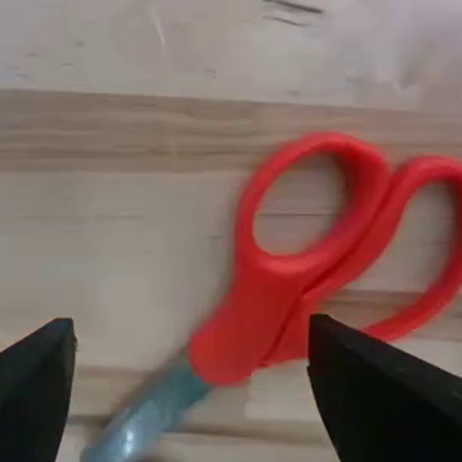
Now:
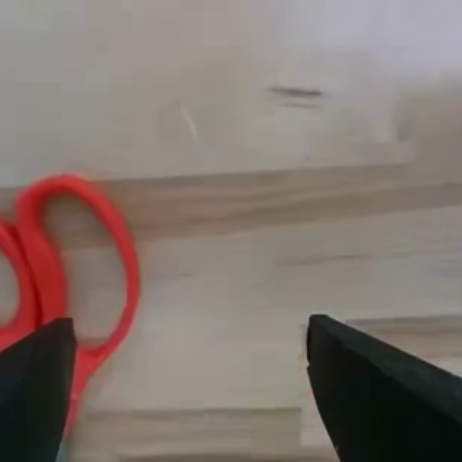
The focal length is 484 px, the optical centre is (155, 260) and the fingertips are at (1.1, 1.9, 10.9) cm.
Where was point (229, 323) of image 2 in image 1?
[177, 279]
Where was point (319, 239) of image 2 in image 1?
[291, 193]
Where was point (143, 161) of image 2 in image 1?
[99, 71]
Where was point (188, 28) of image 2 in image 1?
out of view
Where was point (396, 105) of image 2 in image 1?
[407, 38]
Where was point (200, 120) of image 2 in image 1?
[172, 26]
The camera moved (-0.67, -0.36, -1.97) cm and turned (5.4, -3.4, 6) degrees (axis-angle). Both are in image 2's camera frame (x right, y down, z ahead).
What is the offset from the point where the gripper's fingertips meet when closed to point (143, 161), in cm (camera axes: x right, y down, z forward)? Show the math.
Match in image 1: (99, 71)
Lens distortion: small
Corrected for the turn = (99, 71) rotated by (-5.4, 3.4, -6) degrees = (113, 128)
Disparity in y = 128 - 161 = -33 px
Pixels from centre = 128 - 260 = -132 px
Depth = (focal length * move down - pixels from centre * move ahead) / disparity = (484 * (-0.36) - (-132) * (-1.97)) / (-33) = (-174.24 - 260.04) / (-33) = -434.28 / (-33) = 13.2 cm
Right of the camera = (x - centre x) * depth / focal length = (143 - 155) * 13.2 / 484 = -0.3 cm
Down from the camera = (y - centre y) * depth / focal length = (161 - 260) * 13.2 / 484 = -2.7 cm
Offset = (right, down, depth) - fingertips = (-0.3, -2.7, 13.2) - (1.1, 1.9, 10.9) = (-1.4, -4.6, 2.3) cm
If I closed now, would that point be between the fingertips? no
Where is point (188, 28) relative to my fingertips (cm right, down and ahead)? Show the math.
Match in image 1: out of view, so can't triangulate
Depth by eye ~ 11.8 cm
Right of the camera = (x - centre x) * depth / focal length = (188 - 155) * 11.8 / 484 = 0.8 cm
Down from the camera = (y - centre y) * depth / focal length = (28 - 260) * 11.8 / 484 = -5.7 cm
Offset = (right, down, depth) - fingertips = (0.8, -5.7, 11.8) - (1.1, 1.9, 10.9) = (-0.3, -7.6, 0.9) cm
If I closed now, would that point be between the fingertips? no
